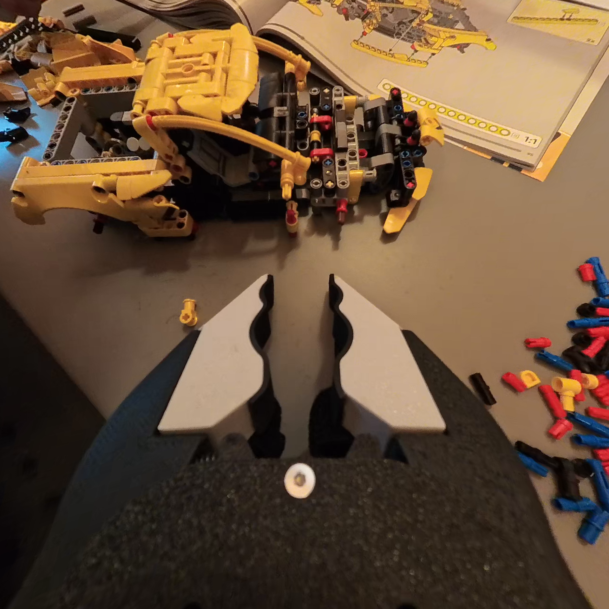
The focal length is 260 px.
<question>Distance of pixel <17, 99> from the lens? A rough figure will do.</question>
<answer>9 inches</answer>
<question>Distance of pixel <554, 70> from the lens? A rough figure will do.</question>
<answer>8 inches</answer>
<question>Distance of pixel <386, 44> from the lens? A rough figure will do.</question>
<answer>9 inches</answer>
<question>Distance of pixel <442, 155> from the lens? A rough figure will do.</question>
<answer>7 inches</answer>
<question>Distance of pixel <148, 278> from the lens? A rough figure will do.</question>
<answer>7 inches</answer>
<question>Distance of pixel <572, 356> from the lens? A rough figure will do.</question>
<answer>5 inches</answer>
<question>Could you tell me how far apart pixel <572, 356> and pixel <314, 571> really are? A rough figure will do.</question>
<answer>7 inches</answer>
